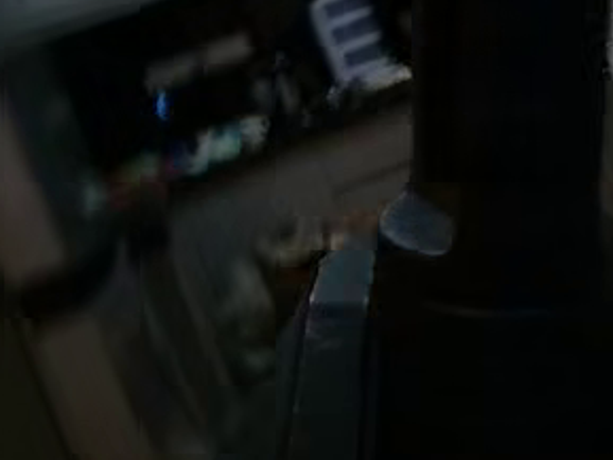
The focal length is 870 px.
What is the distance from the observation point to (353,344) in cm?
7.7

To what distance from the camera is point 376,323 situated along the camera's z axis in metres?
0.076

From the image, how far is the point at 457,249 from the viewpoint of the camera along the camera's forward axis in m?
0.073

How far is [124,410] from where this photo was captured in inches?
34.67

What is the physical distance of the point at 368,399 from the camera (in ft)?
0.240

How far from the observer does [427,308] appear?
0.073m

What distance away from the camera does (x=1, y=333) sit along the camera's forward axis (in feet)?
3.089

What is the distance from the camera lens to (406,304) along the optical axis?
74 mm

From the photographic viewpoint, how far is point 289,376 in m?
0.077
